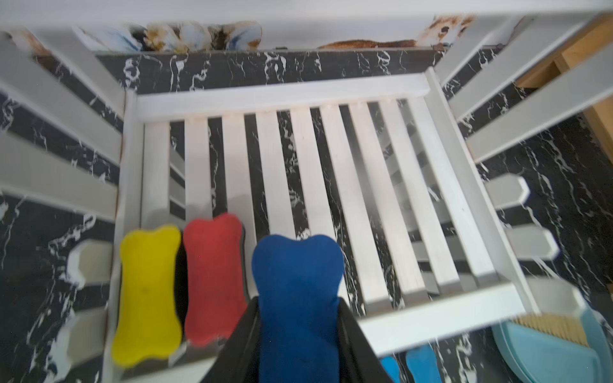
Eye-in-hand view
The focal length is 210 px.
- sensor-to-yellow eraser at pixel (147, 295) distance (cm): 13
- z offset the point at (406, 276) from the dark blue eraser at pixel (295, 262) (cm): 7
- est. distance the yellow eraser at pixel (147, 295) to the dark blue eraser at pixel (295, 262) (cm): 10
- the red eraser at pixel (214, 278) distance to camera (cm): 13
